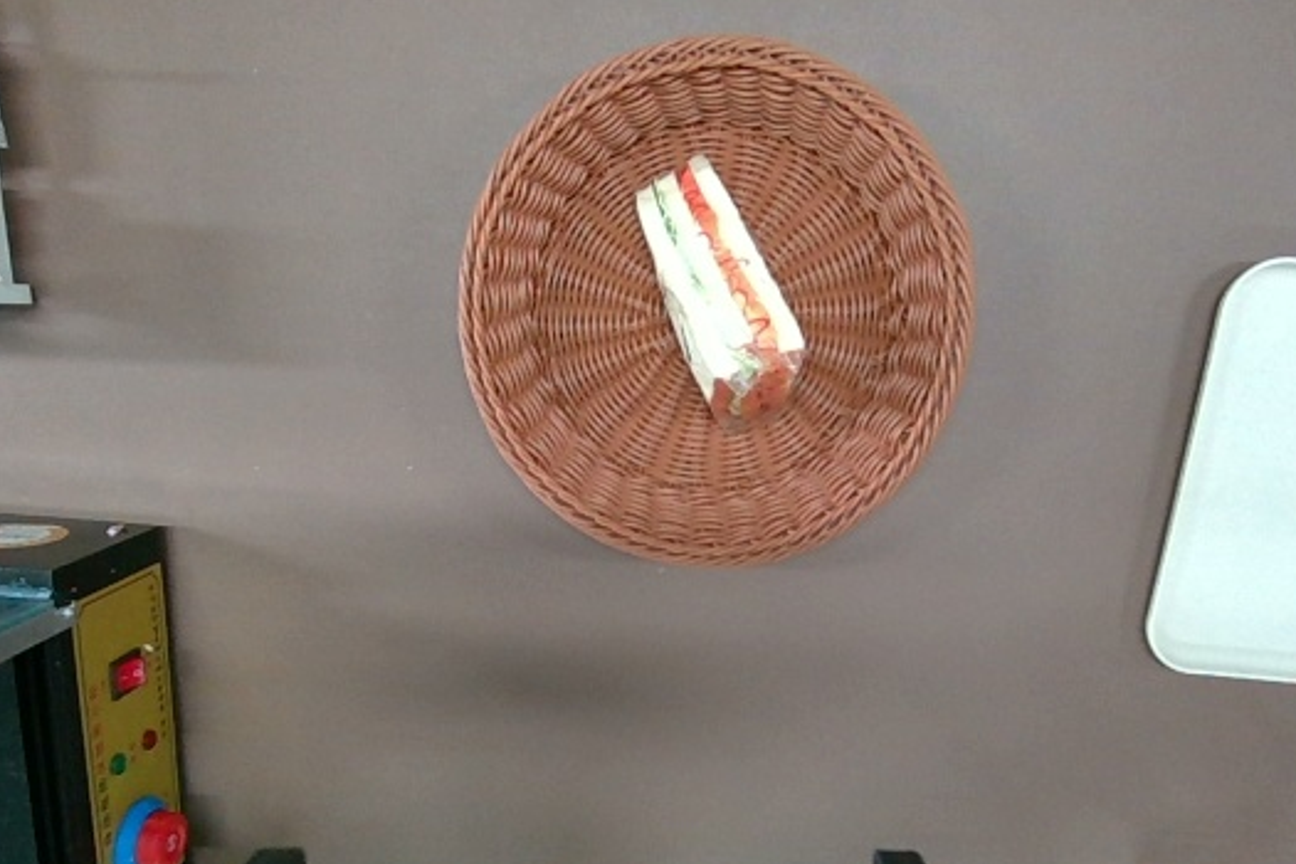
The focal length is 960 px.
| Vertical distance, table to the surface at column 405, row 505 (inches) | 0.0 |
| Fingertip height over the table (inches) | 18.7 |
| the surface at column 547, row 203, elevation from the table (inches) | 0.9 |
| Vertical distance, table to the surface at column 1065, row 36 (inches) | 0.0 |
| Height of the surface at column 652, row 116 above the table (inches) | 1.0 |
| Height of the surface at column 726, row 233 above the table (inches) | 3.1 |
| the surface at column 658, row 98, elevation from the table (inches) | 1.3 |
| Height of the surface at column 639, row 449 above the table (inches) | 0.6 |
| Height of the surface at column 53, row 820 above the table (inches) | 5.1 |
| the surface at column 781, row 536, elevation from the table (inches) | 1.9 |
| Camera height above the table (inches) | 24.3 |
